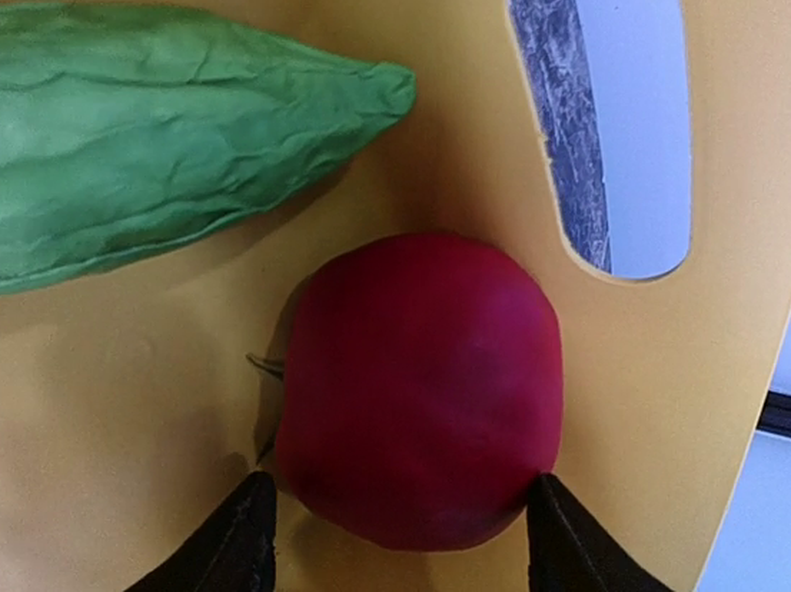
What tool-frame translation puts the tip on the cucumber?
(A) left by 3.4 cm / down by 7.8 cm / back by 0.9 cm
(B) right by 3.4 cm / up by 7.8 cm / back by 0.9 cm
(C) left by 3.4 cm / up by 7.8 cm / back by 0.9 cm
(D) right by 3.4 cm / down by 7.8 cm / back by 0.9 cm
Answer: C
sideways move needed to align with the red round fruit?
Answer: right by 0.4 cm
